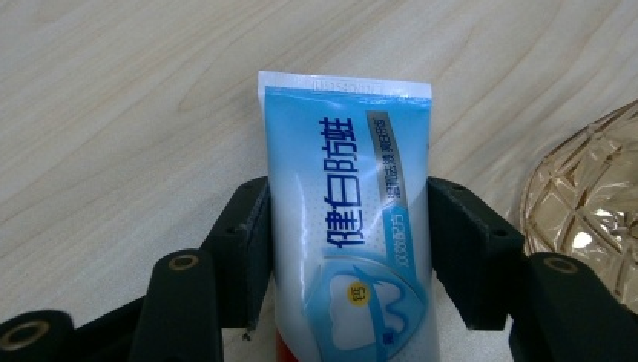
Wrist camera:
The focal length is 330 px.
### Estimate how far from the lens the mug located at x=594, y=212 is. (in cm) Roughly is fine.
about 8 centimeters

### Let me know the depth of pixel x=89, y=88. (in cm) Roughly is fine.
about 12 centimeters

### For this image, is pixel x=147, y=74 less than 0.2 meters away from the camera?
yes

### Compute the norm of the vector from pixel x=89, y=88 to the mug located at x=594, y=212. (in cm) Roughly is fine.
about 16 centimeters

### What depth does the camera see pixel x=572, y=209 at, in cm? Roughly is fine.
about 8 centimeters

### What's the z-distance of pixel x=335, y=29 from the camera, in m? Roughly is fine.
about 0.13 meters

